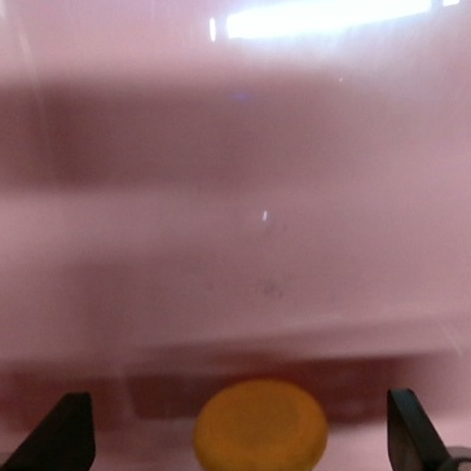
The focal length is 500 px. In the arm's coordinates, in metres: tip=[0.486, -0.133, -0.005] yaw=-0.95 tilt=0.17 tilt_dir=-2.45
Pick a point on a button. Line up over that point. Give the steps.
Button: pixel (262, 430)
Where the gripper would land: (241, 402)
Error right in the image ≈ 0.007 m
Error up in the image ≈ 0.008 m, after correcting for the viewing angle (in raw pixels, the point is below the landing spot)
Image right, in the arm's axes = (cos(yaw), sin(yaw)) = (cos(-0.95), sin(-0.95)) = (0.582, -0.813)
Image up, in the arm's axes = (-sin(yaw), cos(yaw)) = (0.813, 0.582)
Move = error right × image right + error up × image up = 0.007 × (0.582, -0.813) + 0.008 × (0.813, 0.582) = (0.011, -0.001) m
New position = tip + move = (0.486, -0.133) + (0.011, -0.001) = (0.497, -0.134) m
Distance to move = √(0.011² + (-0.001)²) = 0.011 m
Lined up already (within 0.02 m)? 0.011 < 0.02, so yes
